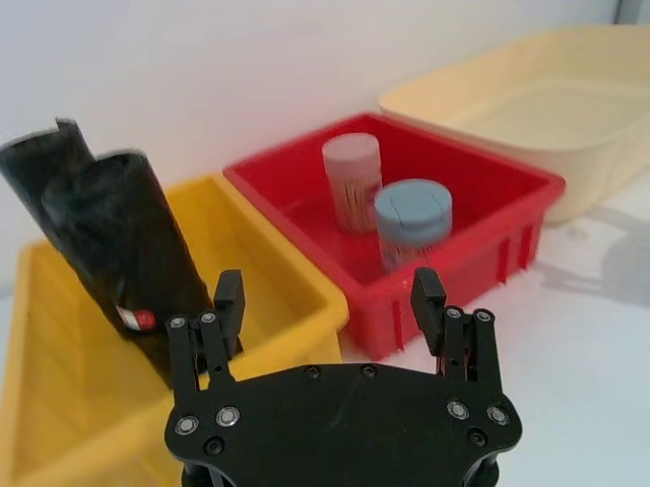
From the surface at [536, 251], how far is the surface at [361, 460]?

26.2 centimetres.

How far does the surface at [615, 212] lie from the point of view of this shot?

33.9 centimetres.

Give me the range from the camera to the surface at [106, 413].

26.5 centimetres.

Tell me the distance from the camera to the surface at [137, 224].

17.3 centimetres.

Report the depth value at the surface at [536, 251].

29.8 centimetres.

